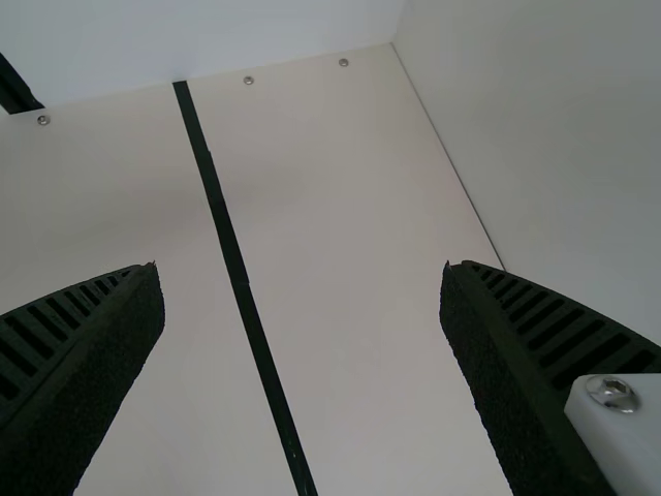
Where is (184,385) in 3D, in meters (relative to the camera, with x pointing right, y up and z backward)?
(-0.149, -0.141, -0.411)

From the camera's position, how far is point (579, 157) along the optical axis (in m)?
0.373

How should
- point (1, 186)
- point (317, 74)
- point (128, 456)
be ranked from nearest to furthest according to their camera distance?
point (128, 456) < point (1, 186) < point (317, 74)

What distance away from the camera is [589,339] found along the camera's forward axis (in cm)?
7.7

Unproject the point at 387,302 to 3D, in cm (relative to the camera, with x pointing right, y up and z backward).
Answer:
(6.6, -6.3, -47.1)

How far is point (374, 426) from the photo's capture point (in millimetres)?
422

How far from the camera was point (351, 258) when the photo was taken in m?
0.483

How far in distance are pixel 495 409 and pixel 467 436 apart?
40.8 centimetres

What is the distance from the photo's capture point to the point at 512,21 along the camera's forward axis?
397 mm

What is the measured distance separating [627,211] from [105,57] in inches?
22.23

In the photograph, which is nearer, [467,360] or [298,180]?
[467,360]

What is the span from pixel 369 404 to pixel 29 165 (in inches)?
18.71

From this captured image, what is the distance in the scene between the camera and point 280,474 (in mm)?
395

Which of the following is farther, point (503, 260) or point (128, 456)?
point (503, 260)

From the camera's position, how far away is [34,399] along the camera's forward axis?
0.215 feet

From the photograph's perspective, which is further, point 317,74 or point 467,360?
point 317,74

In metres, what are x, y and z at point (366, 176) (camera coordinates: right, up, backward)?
(0.045, 0.092, -0.525)

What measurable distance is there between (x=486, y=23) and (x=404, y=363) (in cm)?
37.8

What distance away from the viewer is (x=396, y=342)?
45.6 centimetres

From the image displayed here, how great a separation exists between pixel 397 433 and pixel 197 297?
258mm

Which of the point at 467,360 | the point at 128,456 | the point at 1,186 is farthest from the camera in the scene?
the point at 1,186

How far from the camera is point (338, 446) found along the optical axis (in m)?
0.411

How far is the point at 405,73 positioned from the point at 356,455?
50.8 cm
